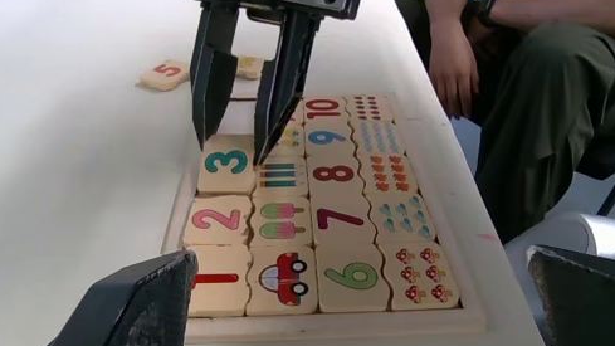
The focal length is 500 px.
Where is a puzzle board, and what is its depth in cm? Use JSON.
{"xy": [355, 258], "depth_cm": 21.9}
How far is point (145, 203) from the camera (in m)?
0.25
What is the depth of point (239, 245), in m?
0.22
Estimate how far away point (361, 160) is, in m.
0.28
